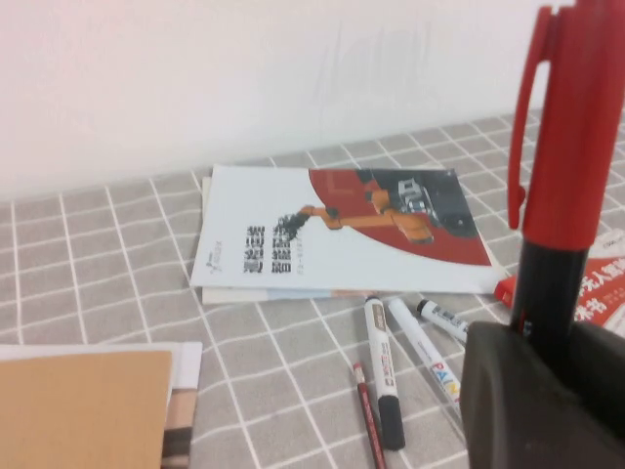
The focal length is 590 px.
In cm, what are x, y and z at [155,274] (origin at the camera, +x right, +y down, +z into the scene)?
(-13.9, 2.9, 54.8)

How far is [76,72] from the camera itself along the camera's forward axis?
0.58 meters

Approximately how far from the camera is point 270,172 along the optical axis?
68.8 centimetres

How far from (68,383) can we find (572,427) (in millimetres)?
420

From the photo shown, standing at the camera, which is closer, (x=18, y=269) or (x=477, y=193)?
(x=18, y=269)

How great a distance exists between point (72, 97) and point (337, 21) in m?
0.29

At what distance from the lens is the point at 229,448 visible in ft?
1.35

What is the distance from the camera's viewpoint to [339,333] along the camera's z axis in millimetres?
498

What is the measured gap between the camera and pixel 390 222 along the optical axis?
24.42 inches

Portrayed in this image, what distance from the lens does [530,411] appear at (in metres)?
0.08

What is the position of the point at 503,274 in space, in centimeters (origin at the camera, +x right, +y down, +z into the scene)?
(18.6, 3.0, 56.2)

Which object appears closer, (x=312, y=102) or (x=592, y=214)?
(x=592, y=214)

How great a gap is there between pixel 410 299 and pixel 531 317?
0.43 metres

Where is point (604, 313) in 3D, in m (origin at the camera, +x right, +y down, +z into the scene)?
(0.253, 0.060, 0.506)

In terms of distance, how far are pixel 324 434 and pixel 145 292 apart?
21.0 cm

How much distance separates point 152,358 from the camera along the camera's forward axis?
0.45m

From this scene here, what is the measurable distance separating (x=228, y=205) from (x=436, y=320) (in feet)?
0.84

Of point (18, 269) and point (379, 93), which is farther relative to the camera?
point (379, 93)

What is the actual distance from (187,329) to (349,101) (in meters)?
0.37

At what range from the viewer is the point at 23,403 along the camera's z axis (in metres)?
0.42

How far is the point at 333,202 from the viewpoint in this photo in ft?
2.12

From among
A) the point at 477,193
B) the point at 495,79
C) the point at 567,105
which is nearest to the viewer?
the point at 567,105

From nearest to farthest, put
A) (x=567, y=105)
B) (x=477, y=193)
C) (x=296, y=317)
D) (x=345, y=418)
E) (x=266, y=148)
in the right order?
(x=567, y=105) → (x=345, y=418) → (x=296, y=317) → (x=477, y=193) → (x=266, y=148)
